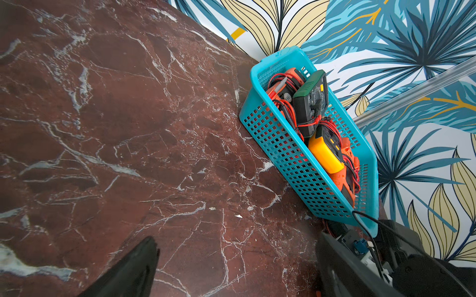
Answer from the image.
Does the end effector have to travel left to line up with the teal basket @ [268, 127]?
=> No
How far should the end effector advance along its axis to be level with the teal basket @ [268, 127]?
=> 0.226 meters
